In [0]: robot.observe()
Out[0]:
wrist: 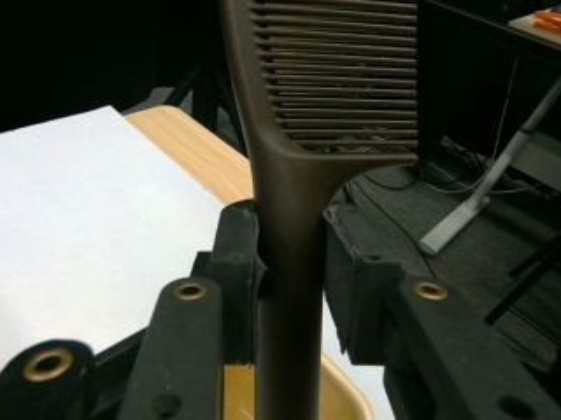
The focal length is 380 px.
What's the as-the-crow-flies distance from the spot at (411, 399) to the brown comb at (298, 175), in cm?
approximately 5.2 cm

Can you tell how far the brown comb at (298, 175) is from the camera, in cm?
approximately 9.3 cm

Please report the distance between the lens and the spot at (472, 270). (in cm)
approximately 133.8 cm

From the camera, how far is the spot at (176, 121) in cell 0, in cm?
approximately 52.2 cm

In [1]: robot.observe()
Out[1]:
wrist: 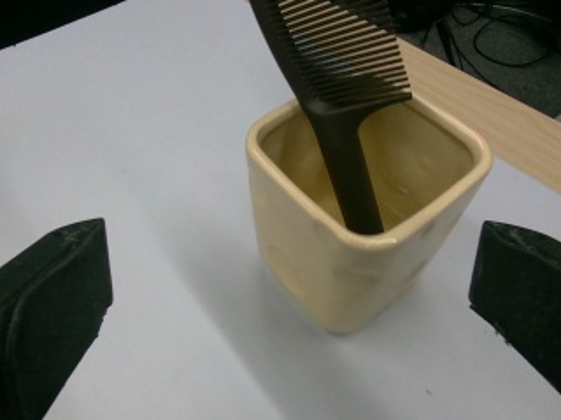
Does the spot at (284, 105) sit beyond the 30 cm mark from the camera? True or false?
false

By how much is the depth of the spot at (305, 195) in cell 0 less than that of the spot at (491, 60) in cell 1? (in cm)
131.0 cm

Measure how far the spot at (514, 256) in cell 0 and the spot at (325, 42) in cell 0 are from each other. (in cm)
approximately 159.6 cm

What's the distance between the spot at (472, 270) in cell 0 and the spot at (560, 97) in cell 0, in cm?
approximately 59.8 cm

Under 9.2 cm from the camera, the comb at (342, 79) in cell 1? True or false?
false

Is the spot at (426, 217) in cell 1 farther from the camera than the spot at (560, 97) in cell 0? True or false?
false

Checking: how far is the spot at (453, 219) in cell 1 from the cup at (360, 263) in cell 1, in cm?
approximately 5.1 cm

